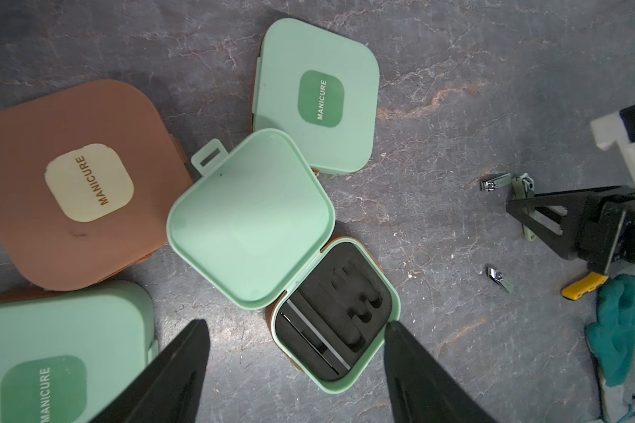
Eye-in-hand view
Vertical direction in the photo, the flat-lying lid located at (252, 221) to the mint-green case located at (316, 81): up.
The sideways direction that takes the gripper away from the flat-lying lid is right.
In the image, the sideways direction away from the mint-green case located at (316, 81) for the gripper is left.
